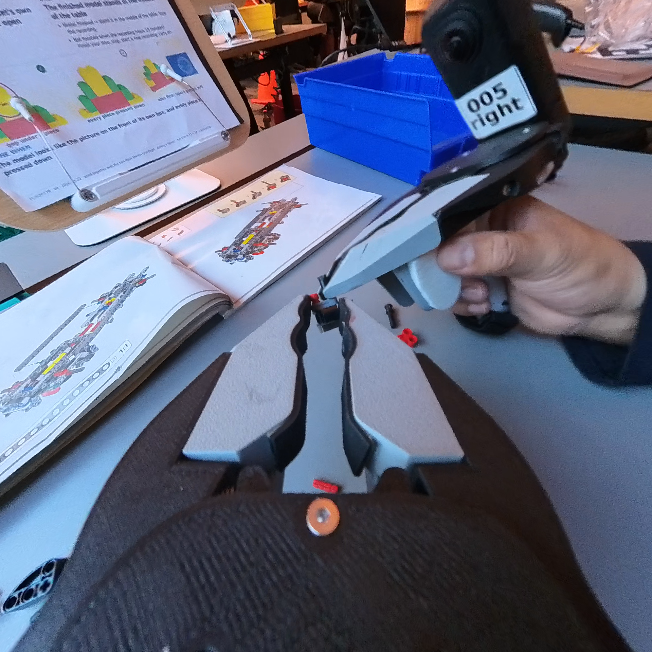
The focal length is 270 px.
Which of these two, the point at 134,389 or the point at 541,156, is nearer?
the point at 541,156

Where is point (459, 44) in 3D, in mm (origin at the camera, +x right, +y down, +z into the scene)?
(73, -154, 149)

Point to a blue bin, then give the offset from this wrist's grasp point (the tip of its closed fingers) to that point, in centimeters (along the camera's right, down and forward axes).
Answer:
[370,117], offset (6.2, -27.7, 23.0)

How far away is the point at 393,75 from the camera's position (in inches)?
20.76

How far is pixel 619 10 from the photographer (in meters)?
0.506

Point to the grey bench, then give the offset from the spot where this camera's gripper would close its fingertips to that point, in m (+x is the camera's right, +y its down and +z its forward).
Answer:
(529, 441), offset (0.131, 0.089, 0.023)

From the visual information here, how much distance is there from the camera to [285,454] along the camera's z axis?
0.238 ft

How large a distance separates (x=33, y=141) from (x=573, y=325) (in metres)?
0.490

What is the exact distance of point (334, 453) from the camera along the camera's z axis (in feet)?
0.592

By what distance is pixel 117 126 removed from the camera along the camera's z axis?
30.8 cm

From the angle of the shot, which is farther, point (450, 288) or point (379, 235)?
point (450, 288)

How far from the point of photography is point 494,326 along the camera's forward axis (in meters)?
0.208

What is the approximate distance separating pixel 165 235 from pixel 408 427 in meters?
0.392

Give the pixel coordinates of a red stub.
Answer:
(313,297)

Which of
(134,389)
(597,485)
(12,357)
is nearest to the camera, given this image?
(597,485)

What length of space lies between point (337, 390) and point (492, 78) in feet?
0.705

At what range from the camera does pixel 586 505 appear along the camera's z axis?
0.153 m

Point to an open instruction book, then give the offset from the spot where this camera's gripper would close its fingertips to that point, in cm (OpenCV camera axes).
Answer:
[141, 300], offset (-16.7, -0.8, 9.5)

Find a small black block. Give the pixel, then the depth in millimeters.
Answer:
(327, 315), 143 millimeters

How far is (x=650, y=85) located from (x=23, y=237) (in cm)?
90.6

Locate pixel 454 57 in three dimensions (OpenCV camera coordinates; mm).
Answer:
(73, -153, 155)

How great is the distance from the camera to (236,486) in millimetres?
62
